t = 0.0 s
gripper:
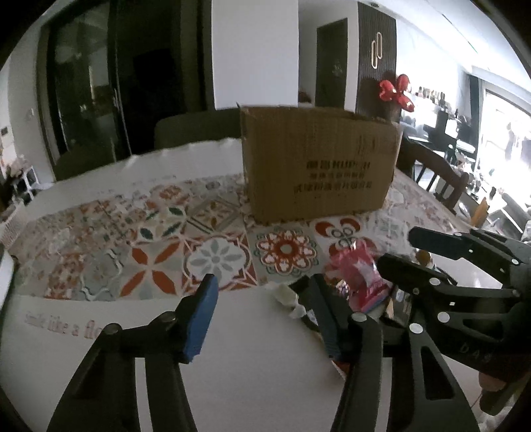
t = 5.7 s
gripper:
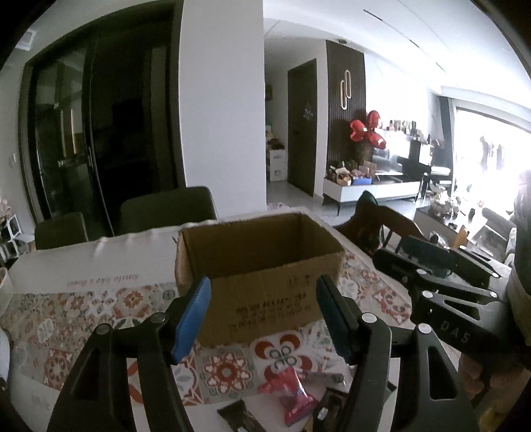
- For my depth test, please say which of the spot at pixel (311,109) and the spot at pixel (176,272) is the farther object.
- the spot at pixel (311,109)
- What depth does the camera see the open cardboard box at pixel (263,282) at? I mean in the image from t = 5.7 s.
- approx. 241 mm
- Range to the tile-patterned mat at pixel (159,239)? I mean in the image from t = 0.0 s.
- approx. 274 mm
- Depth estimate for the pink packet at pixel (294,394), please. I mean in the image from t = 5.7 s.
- approx. 195 mm
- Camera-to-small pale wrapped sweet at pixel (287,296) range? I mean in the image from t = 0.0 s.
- approx. 193 mm
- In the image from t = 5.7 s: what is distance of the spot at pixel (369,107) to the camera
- approx. 2243 mm
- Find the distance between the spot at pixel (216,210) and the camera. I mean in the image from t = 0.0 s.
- approx. 328 mm
